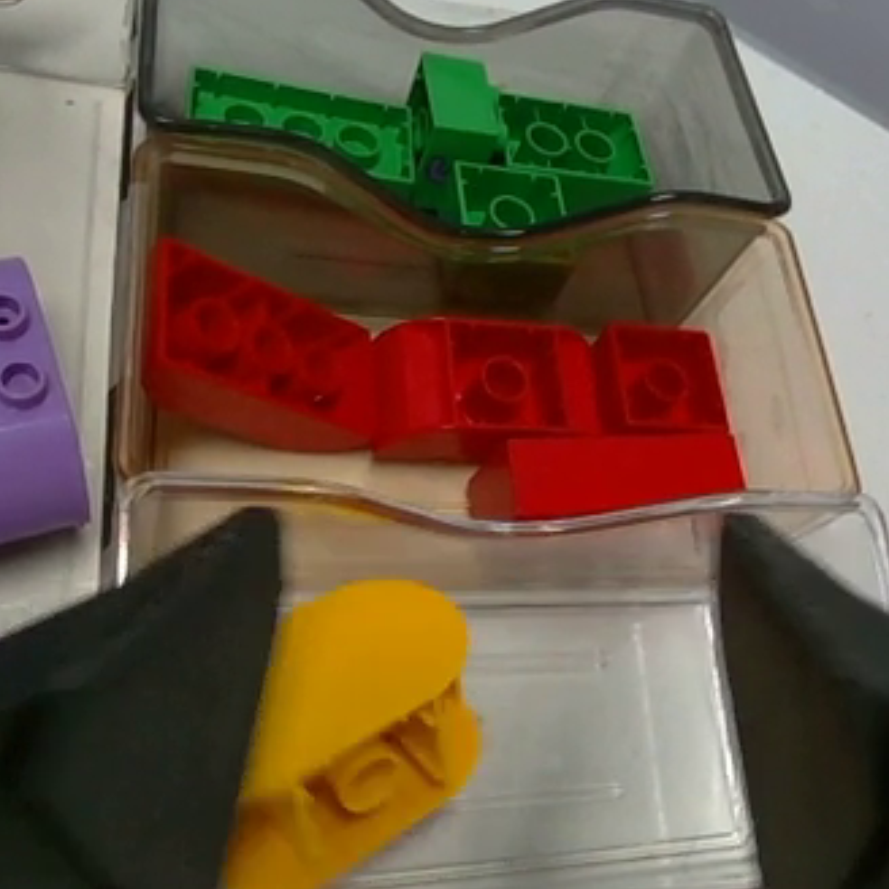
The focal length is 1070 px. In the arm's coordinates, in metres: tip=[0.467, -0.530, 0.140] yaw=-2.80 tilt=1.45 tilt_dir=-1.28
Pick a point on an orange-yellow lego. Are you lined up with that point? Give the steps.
Orange-yellow lego: pixel (369, 733)
Where the gripper would land if lowered straight down: (375, 687)
Offset right in the image: about 0.000 m
Offset up in the image: about -0.009 m
Image right, in the arm's axes = (cos(yaw), sin(yaw)) = (cos(-2.80), sin(-2.80)) = (-0.942, -0.335)
Image up, in the arm's axes = (-sin(yaw), cos(yaw)) = (0.335, -0.942)
Move = offset right * image right + offset up * image up = 0.000 * (-0.942, -0.335) + (-0.009) * (0.335, -0.942) = (-0.003, 0.008) m
Goal = tip + move = (0.467, -0.530) + (-0.003, 0.008) = (0.464, -0.522) m
Length of the move = sqrt((-0.003)^2 + 0.008^2) = 0.009 m
Lined up (within 0.02 m)? 0.009 < 0.02, so yes
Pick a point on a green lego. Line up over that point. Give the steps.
Green lego: pixel (369, 134)
Where the gripper would land if lowered straight down: (375, 687)
Offset right in the image: about -0.012 m
Offset up in the image: about 0.168 m
Image right, in the arm's axes = (cos(yaw), sin(yaw)) = (cos(-2.80), sin(-2.80)) = (-0.942, -0.335)
Image up, in the arm's axes = (-sin(yaw), cos(yaw)) = (0.335, -0.942)
Move = offset right * image right + offset up * image up = -0.012 * (-0.942, -0.335) + 0.168 * (0.335, -0.942) = (0.068, -0.154) m
Goal = tip + move = (0.467, -0.530) + (0.068, -0.154) = (0.535, -0.684) m
Length of the move = sqrt(0.068^2 + (-0.154)^2) = 0.168 m
Lined up to begin with (within 0.02 m)? 0.168 >= 0.02, so no
